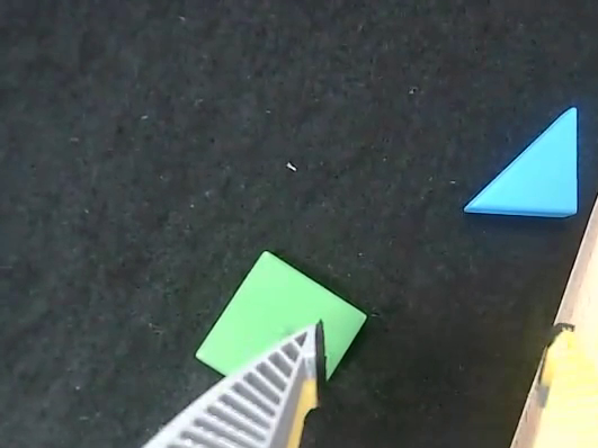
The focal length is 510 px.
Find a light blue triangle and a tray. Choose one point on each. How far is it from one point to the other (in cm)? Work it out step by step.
Light blue triangle: at (535, 172), depth ≈ 16.0 cm
Tray: at (581, 270), depth ≈ 16.2 cm
Gap in the image plane ≈ 3.4 cm
Depth gap = 16.2 - 16.0 = 0.2 cm
Distance = sqrt(gap in the image plane^2 + depth gap^2) = sqrt(3.4^2 + 0.2^2) = 3.4 cm
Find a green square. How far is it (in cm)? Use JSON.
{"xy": [280, 313], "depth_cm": 14.5}
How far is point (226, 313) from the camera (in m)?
0.144
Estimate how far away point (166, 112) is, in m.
0.155
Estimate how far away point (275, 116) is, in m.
0.158
